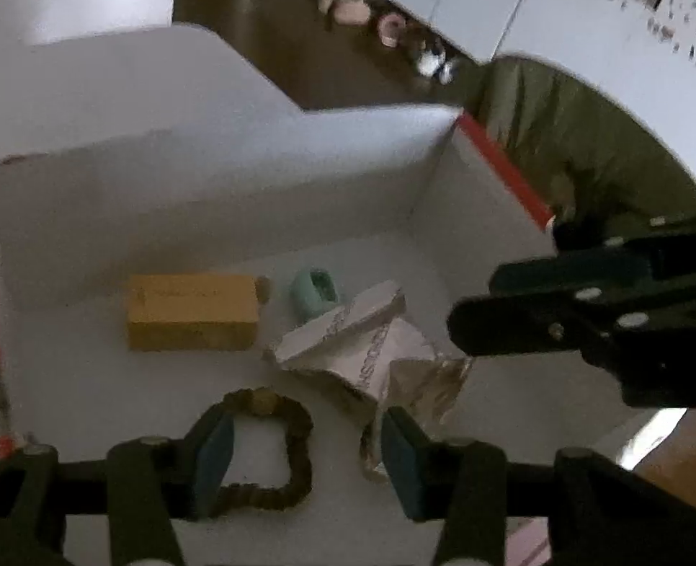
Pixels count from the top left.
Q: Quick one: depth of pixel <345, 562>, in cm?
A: ~23.4 cm.
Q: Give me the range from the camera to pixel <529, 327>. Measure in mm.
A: ~139 mm.
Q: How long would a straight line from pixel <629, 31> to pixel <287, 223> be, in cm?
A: ~159.9 cm.
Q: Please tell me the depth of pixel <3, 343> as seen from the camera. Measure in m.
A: ~0.162 m.
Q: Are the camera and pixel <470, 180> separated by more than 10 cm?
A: Yes.
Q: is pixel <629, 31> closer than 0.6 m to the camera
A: No.
